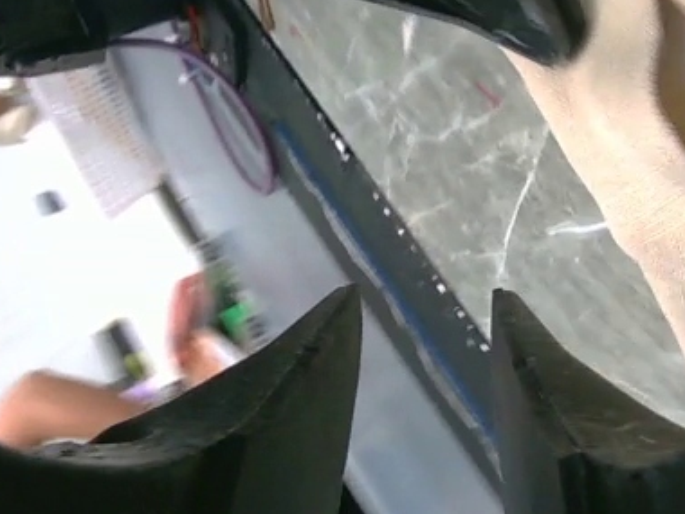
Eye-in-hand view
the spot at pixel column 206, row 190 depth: 0.846 metres
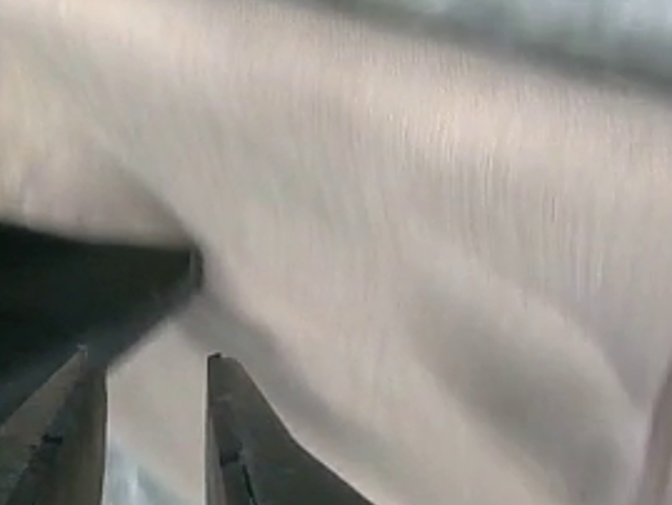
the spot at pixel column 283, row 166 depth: 0.200 metres
